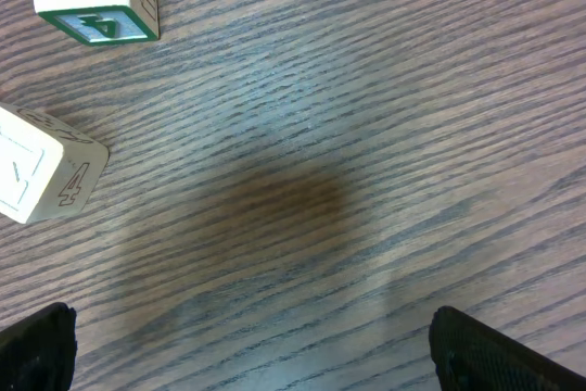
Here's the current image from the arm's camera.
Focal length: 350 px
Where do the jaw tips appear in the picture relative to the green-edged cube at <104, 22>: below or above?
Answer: Below.
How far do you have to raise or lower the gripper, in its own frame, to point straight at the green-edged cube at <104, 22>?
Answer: 7.5 cm up.
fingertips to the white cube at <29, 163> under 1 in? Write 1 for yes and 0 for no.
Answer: 0
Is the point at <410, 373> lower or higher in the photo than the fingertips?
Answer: Lower.
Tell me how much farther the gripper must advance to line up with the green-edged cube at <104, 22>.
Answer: 5.8 cm.
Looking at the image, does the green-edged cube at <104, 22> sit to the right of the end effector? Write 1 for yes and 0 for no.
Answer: 0
